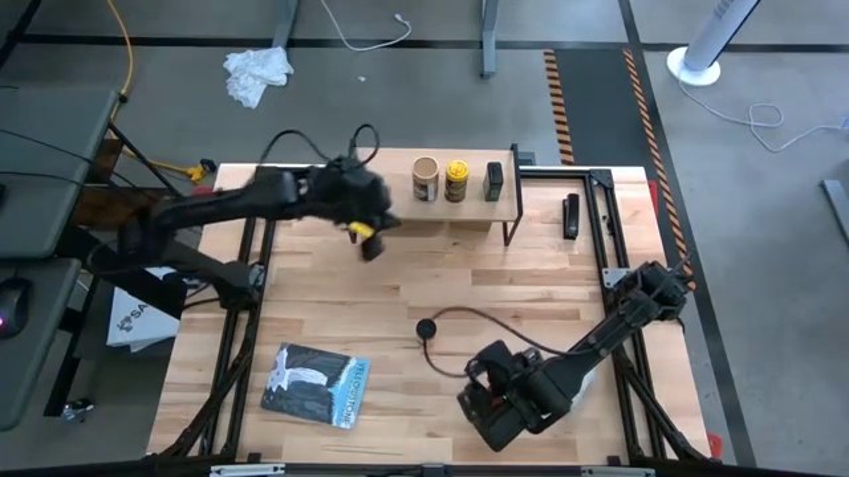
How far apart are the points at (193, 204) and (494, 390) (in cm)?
59.3
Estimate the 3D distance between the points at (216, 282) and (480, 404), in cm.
58.4
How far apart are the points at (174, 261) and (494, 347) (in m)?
0.592
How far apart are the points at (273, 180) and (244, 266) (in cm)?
32.9
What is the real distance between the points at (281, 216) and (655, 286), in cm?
60.8
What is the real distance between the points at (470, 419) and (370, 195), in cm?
43.1
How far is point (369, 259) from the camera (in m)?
0.785
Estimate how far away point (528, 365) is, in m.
0.784
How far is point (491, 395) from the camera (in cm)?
75.5
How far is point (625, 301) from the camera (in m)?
0.621
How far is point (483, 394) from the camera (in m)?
0.760
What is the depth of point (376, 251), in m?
0.763
